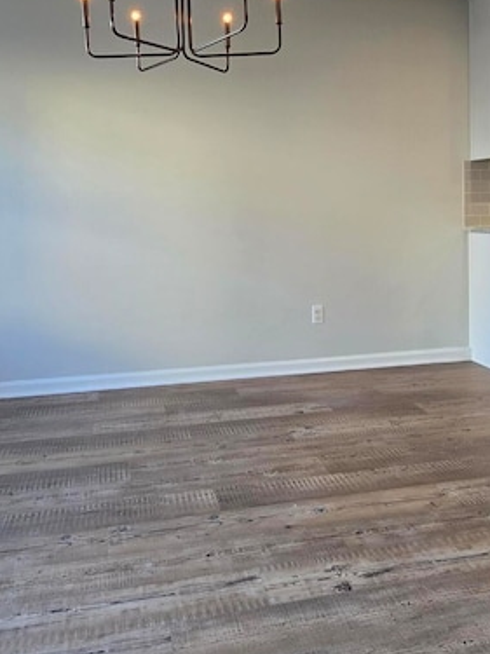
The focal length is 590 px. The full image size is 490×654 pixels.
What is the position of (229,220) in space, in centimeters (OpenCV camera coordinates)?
(-10, -75, 385)

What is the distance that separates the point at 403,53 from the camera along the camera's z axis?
3.84 m

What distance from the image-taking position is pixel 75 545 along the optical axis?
2.28 metres

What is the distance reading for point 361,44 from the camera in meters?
3.77

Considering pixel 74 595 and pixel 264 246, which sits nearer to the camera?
pixel 74 595

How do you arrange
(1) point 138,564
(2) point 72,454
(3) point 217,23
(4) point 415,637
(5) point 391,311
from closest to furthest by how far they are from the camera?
(4) point 415,637, (1) point 138,564, (2) point 72,454, (3) point 217,23, (5) point 391,311

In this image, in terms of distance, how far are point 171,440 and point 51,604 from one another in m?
1.20

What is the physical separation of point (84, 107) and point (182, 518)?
250cm

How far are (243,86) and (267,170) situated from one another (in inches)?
22.9

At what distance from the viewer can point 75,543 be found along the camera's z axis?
7.51 ft

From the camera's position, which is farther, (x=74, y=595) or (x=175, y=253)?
(x=175, y=253)

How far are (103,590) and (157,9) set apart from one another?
10.5 ft

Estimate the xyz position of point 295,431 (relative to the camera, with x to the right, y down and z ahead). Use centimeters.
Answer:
(26, 50, 321)

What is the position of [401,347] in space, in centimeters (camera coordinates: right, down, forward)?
(113, 10, 431)

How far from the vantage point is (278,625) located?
1.87m

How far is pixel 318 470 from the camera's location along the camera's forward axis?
2.80 meters

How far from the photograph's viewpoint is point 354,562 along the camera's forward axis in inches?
84.2

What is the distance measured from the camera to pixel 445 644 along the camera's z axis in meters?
1.78

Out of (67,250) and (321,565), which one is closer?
(321,565)

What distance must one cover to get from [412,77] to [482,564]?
10.3 feet

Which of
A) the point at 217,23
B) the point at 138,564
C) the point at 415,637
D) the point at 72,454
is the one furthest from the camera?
the point at 217,23

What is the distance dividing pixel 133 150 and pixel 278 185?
0.99m

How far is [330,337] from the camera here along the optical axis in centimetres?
418
